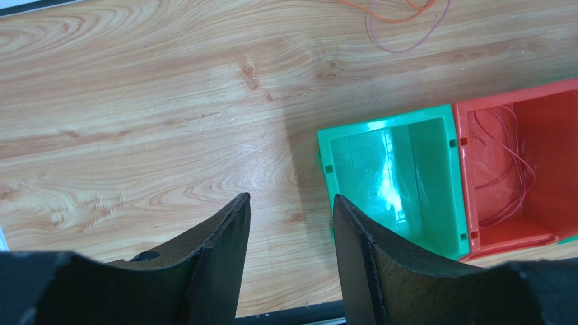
[request] how much to nudge the hand left or right for the red plastic bin near [543, 222]
A) left 0.274 meters B) right 0.274 meters
[reply] B
[request] How much more must the gripper move forward for its fingers to be level with the red plastic bin near [543, 222]?
A) 0.135 meters B) 0.077 meters
[reply] B
